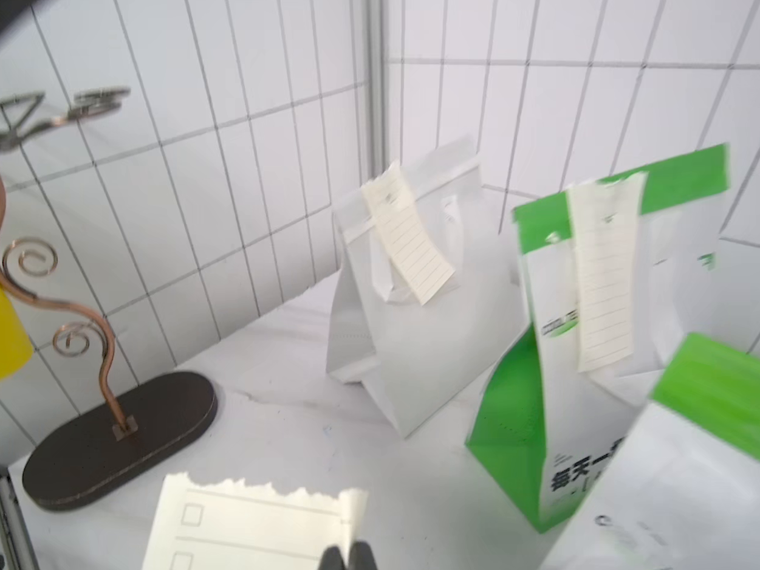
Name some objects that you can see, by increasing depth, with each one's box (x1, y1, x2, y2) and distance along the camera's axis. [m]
- lined paper note: [567, 173, 646, 372], 0.303 m
- green and white bag: [467, 145, 728, 531], 0.319 m
- lined paper note: [363, 162, 454, 304], 0.432 m
- white paper bag: [327, 140, 526, 437], 0.441 m

